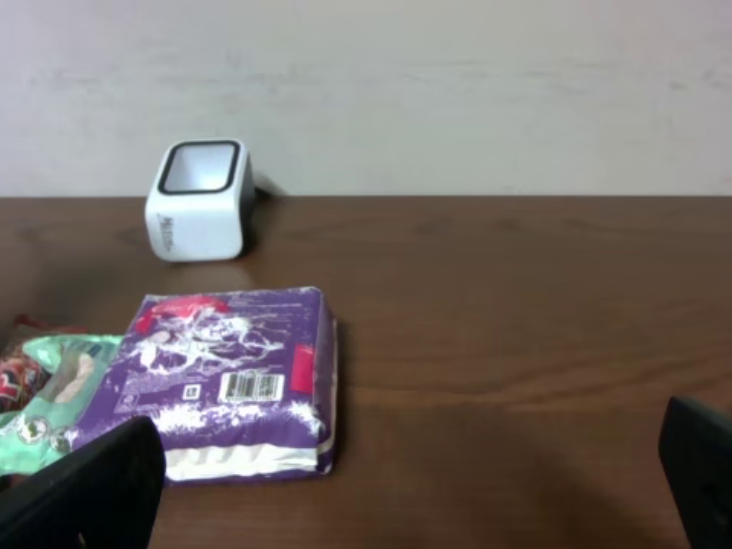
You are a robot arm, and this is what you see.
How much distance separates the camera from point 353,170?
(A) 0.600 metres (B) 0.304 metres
A
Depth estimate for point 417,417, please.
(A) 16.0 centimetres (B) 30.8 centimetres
B
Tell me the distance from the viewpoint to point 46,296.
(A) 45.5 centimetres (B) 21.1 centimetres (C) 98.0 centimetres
A
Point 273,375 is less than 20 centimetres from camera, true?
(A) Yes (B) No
B
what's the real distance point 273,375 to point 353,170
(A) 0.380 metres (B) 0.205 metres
A
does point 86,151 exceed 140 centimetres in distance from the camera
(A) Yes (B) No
B
